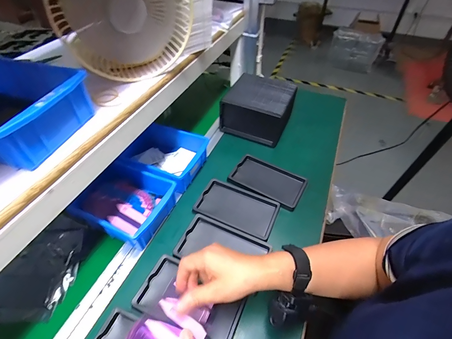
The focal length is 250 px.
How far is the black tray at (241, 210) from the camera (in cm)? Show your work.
Endpoints: (201, 193), (273, 223)
Real span ≈ 16.2 cm
Span in pixels = √((273 - 201)² + (223 - 193)²) = 78 px
Depth = focal length × real span / span in pixels = 250 × 16.2 / 78 = 51.9 cm
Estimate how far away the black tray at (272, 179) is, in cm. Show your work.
Endpoints: (236, 165), (300, 196)
Real span ≈ 16.4 cm
Span in pixels = √((300 - 236)² + (196 - 165)²) = 71 px
Depth = focal length × real span / span in pixels = 250 × 16.4 / 71 = 57.7 cm
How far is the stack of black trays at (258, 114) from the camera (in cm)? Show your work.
Endpoints: (222, 98), (288, 119)
Real span ≈ 19.2 cm
Span in pixels = √((288 - 222)² + (119 - 98)²) = 69 px
Depth = focal length × real span / span in pixels = 250 × 19.2 / 69 = 69.6 cm
